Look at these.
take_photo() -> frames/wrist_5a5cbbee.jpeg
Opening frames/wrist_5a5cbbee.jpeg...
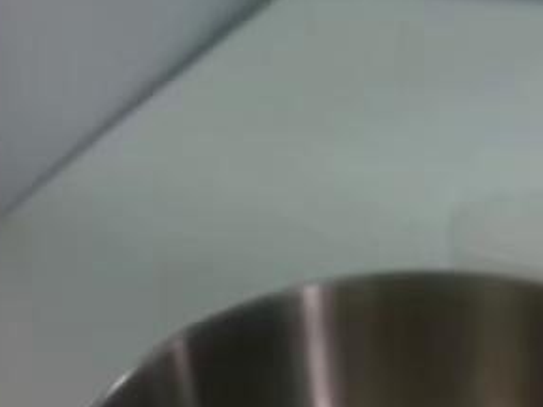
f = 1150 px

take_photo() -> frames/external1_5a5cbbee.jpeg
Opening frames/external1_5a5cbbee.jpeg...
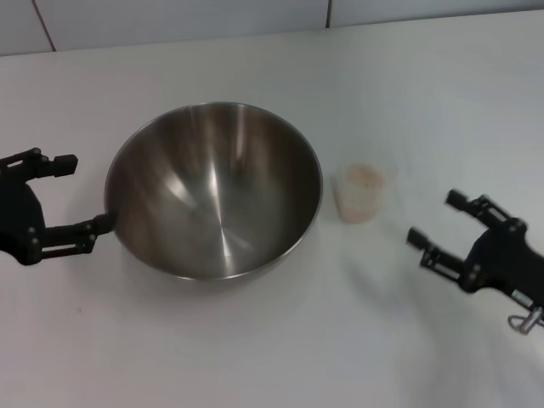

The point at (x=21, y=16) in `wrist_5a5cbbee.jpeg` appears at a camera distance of 619 mm.
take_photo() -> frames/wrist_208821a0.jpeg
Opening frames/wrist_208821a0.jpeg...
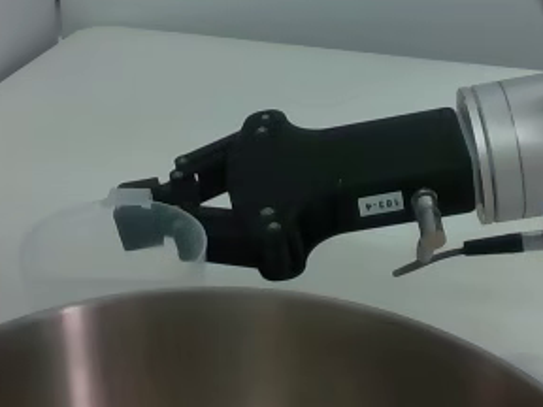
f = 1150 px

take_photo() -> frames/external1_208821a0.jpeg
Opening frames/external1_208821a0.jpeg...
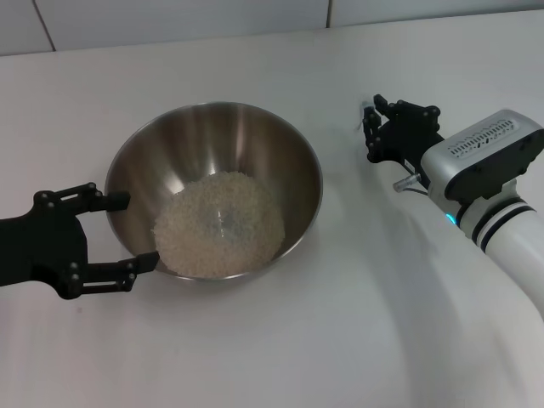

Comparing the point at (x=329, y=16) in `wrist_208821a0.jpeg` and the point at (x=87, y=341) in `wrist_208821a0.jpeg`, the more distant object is the point at (x=329, y=16) in `wrist_208821a0.jpeg`.
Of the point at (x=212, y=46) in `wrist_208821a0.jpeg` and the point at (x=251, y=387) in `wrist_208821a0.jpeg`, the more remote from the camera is the point at (x=212, y=46) in `wrist_208821a0.jpeg`.
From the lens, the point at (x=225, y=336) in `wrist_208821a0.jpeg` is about 375 mm away.
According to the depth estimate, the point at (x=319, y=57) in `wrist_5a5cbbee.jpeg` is 728 mm from the camera.
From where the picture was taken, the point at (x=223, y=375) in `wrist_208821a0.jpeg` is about 376 mm away.
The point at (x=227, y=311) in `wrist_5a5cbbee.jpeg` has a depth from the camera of 379 mm.
